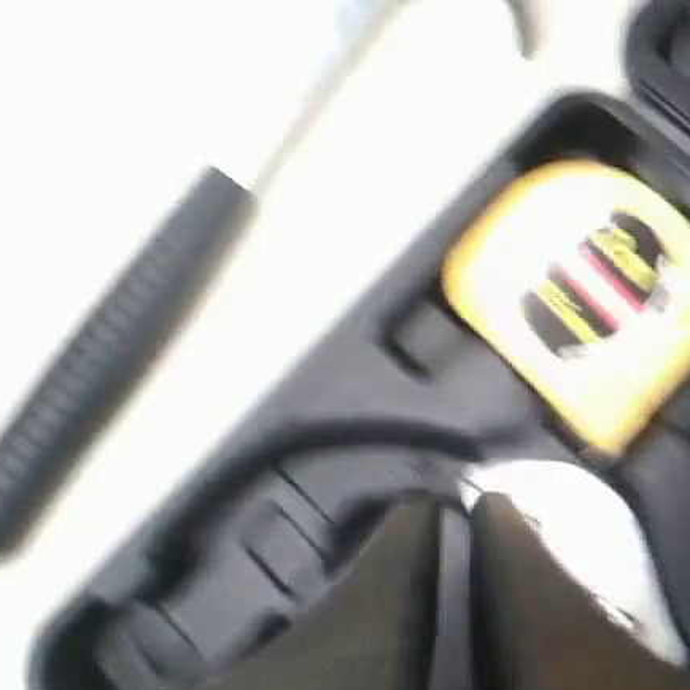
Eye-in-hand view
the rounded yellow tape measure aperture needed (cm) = 7
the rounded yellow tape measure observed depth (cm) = 20
